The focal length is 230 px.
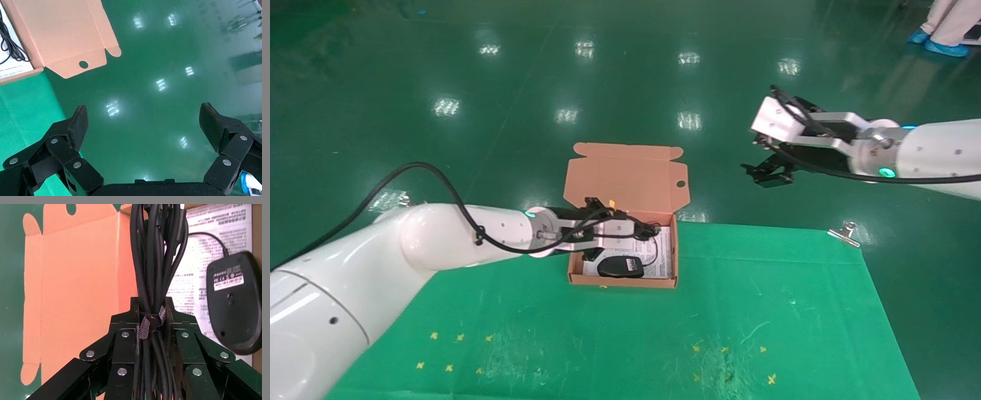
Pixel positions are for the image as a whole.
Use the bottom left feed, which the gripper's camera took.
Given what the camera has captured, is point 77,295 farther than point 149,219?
Yes

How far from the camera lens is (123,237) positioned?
339 millimetres

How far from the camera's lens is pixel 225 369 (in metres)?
0.101

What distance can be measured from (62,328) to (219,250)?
0.969 ft

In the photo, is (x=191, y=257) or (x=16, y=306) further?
(x=16, y=306)

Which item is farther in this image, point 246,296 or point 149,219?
point 246,296

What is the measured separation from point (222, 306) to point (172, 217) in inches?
5.11

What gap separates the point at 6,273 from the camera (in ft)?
1.842

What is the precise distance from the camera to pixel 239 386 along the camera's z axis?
95 millimetres

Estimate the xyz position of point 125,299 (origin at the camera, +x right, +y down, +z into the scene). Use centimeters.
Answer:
(-0.8, -0.4, 34.3)

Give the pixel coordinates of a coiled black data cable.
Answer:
(155, 250)

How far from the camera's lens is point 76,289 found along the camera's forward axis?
1.304ft

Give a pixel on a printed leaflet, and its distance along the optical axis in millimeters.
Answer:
(227, 222), 252 millimeters

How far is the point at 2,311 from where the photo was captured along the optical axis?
57.5cm

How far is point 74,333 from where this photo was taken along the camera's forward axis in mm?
402

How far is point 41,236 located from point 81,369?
426mm

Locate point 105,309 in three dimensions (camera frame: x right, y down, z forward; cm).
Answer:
(-3.9, 1.2, 35.9)

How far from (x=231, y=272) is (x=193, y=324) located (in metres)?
0.125

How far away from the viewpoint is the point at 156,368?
0.495ft
